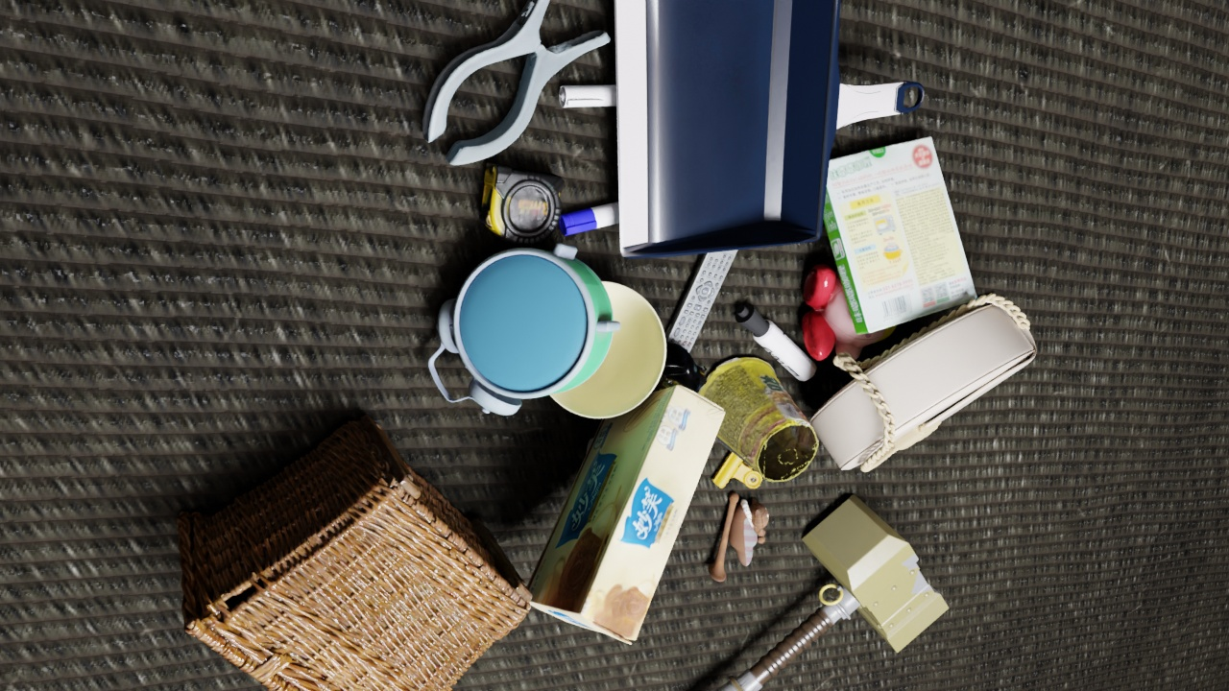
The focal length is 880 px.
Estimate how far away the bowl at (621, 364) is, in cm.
79.0
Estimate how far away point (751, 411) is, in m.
0.833
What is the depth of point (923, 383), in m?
0.853
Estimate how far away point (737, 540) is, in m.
0.975
